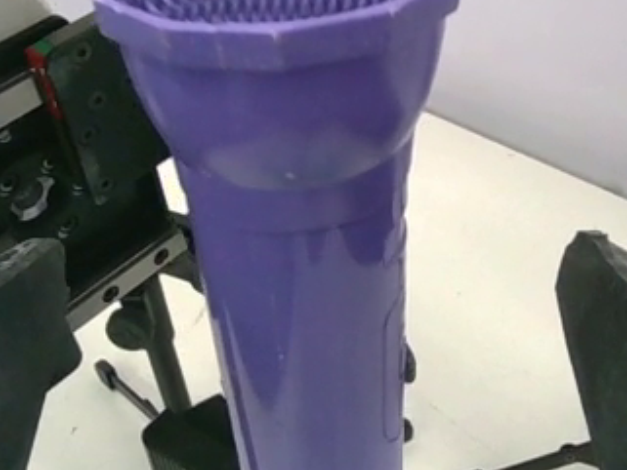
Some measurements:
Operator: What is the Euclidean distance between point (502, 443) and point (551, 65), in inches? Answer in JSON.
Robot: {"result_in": 13.5}
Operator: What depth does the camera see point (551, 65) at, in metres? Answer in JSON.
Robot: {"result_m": 0.697}
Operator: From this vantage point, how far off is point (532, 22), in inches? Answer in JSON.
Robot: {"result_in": 27.2}
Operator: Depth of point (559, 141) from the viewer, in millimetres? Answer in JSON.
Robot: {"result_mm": 730}
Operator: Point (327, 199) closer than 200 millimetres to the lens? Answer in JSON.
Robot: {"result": true}
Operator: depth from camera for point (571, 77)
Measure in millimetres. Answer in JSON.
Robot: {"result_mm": 688}
